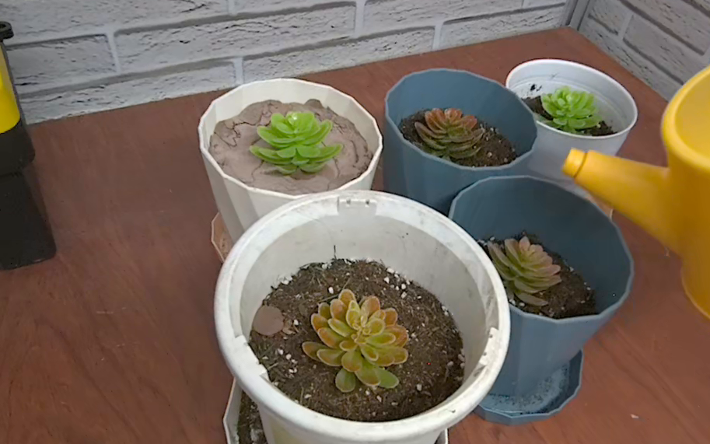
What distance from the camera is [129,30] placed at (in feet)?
2.067

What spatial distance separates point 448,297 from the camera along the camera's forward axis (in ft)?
1.152

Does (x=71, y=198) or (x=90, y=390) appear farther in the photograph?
(x=71, y=198)

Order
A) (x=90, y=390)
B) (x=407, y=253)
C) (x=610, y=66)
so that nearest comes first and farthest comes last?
(x=407, y=253) < (x=90, y=390) < (x=610, y=66)

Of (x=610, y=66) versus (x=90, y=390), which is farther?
(x=610, y=66)

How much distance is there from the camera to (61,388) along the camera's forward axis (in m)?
0.394

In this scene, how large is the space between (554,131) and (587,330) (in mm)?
196

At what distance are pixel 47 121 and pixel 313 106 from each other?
30.1cm

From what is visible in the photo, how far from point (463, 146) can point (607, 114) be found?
174 mm

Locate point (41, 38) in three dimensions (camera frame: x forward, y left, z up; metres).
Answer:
(0.595, 0.312, 0.167)

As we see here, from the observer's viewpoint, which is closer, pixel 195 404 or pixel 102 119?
pixel 195 404

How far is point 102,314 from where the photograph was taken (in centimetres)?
43.9

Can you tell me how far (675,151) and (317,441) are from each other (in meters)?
0.232

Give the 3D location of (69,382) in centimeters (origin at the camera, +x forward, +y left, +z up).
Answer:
(39.7, 20.8, -11.3)

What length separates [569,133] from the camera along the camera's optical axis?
0.461 metres

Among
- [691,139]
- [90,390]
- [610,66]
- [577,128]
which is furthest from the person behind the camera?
[610,66]

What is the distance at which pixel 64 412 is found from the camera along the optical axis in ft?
1.254

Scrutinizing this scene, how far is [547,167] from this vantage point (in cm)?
48.8

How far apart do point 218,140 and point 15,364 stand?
215 millimetres

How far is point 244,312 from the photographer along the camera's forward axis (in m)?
0.308

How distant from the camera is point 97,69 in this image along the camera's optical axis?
63.5cm

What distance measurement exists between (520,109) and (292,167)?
21.7cm

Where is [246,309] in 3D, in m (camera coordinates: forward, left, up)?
(0.314, 0.063, -0.050)
